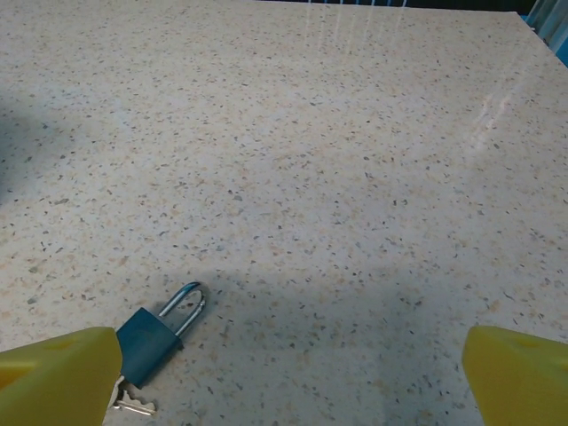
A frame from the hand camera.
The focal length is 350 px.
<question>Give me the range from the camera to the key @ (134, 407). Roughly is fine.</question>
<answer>14 centimetres.</answer>
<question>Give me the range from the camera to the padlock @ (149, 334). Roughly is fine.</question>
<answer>15 centimetres.</answer>
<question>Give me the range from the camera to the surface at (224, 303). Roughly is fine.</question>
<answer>17 centimetres.</answer>
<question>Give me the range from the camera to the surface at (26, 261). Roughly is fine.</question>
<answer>18 centimetres.</answer>
